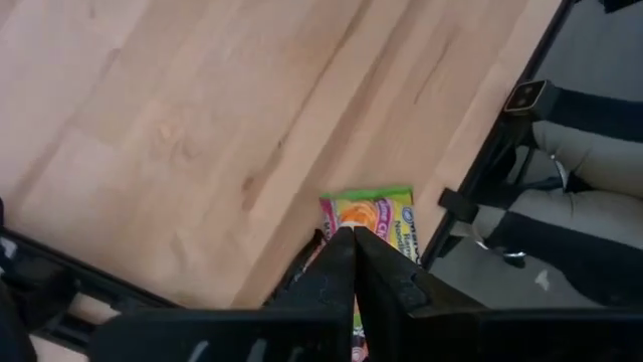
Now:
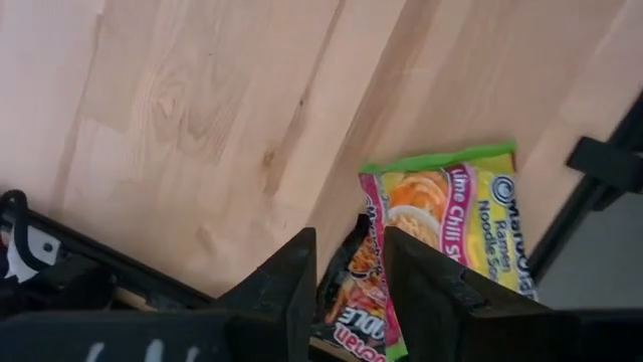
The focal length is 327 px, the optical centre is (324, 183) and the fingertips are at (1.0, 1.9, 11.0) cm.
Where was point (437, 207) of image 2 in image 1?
[371, 223]
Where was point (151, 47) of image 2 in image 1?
[161, 83]
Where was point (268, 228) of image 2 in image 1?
[239, 239]
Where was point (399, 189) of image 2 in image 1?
[347, 210]
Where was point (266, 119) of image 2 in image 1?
[251, 152]
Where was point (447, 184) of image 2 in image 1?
[377, 209]
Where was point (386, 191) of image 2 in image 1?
[338, 211]
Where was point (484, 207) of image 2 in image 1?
[398, 225]
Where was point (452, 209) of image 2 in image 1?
[380, 225]
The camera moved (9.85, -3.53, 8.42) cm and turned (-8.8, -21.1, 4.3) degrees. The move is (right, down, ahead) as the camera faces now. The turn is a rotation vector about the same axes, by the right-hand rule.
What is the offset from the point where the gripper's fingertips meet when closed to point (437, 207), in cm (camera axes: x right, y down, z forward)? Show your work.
In image 1: (371, 223)
Lens distortion: small
Without the rotation = (371, 223) rotated by (8.8, 21.1, -4.3) degrees = (508, 165)
Shift in x = 508 - 437 = 71 px
Pixels from centre = 508 - 324 = 184 px
Depth = (focal length × move right - pixels from centre × move ahead) / shift = (327 × 9.85 - 184 × 8.42) / 71 = (3220.95 - 1549.28) / 71 = 1671.67 / 71 = 23.5 cm
Right of the camera = (x - centre x) × depth / focal length = (437 - 324) × 23.5 / 327 = 8.1 cm
Down from the camera = (y - centre y) × depth / focal length = (207 - 183) × 23.5 / 327 = 1.7 cm
Offset = (right, down, depth) - fingertips = (8.1, 1.7, 23.5) - (1.0, 1.9, 11.0) = (7.1, -0.2, 12.5) cm
Between the fingers? no
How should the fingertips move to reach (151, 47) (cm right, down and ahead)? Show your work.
In image 1: (161, 83)
Lens distortion: small
Without the rotation = (161, 83) rotated by (8.8, 21.1, -4.3) degrees = (280, 47)
Shift in x = 280 - 151 = 129 px
Pixels from centre = 280 - 324 = -44 px
Depth = (focal length × move right - pixels from centre × move ahead) / shift = (327 × 9.85 - (-44) × 8.42) / 129 = (3220.95 - (-370.48)) / 129 = 3591.43 / 129 = 27.8 cm
Right of the camera ≈ -14.9 cm
Down from the camera ≈ -11.7 cm
Offset = (right, down, depth) - fingertips = (-14.9, -11.7, 27.8) - (1.0, 1.9, 11.0) = (-15.9, -13.6, 16.8) cm
Between the fingers? no
